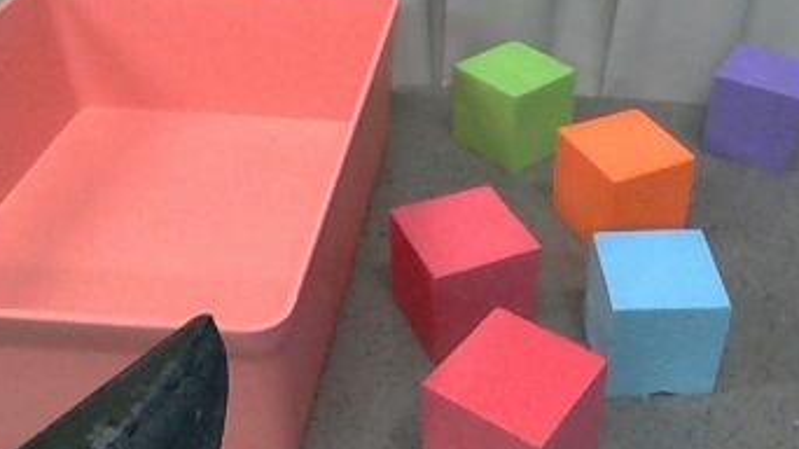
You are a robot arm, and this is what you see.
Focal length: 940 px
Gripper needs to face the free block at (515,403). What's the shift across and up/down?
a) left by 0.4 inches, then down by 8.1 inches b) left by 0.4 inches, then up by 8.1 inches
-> a)
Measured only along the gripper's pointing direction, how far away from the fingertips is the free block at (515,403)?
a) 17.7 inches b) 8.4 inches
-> b)
